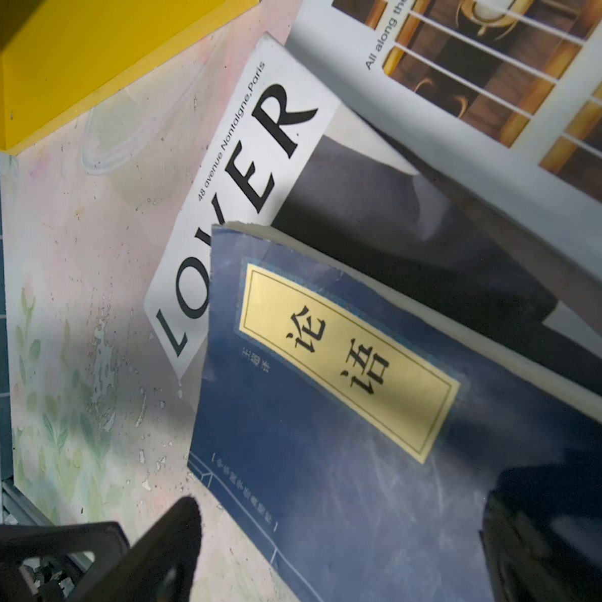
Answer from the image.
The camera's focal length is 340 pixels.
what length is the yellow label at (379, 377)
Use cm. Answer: End to end, the yellow label at (379, 377) spans about 8.8 cm.
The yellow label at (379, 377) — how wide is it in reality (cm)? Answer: The real width of the yellow label at (379, 377) is roughly 2.8 cm.
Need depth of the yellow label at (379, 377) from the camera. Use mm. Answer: The z-distance from the camera to the yellow label at (379, 377) is 110 mm.
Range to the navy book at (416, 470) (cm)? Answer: Measured from the camera, the navy book at (416, 470) is 10.6 cm away.
